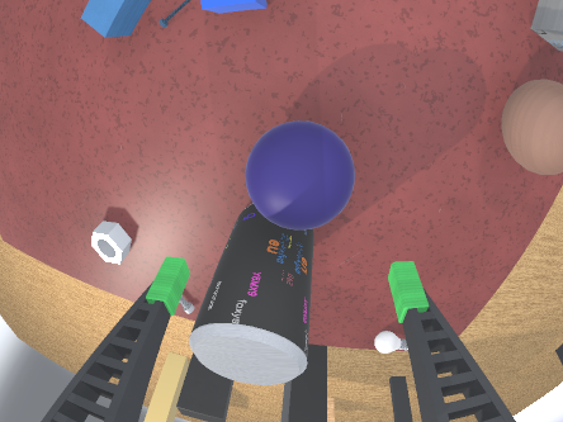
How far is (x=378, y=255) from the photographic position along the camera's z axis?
0.802 ft

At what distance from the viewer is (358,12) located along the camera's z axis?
14.4 cm

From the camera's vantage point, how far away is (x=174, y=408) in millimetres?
1679

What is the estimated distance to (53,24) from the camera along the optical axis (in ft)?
0.53

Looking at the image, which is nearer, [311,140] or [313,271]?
[311,140]

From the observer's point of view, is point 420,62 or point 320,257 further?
point 320,257

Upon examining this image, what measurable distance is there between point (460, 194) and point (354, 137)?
10.3 cm

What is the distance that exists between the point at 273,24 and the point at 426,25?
0.10 m

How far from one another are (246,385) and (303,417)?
3.680 feet

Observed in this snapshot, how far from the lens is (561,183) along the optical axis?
17.8cm

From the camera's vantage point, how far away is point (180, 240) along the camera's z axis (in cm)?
26.5

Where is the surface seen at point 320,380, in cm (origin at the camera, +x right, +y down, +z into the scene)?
(18.3, 92.3, 137.2)

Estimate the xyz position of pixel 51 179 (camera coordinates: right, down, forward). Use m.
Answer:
(-0.259, -0.029, 0.252)

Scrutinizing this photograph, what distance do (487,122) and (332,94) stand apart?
119 mm

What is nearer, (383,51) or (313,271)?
(383,51)

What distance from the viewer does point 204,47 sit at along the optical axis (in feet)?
0.56

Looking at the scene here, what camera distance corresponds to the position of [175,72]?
18.1 centimetres
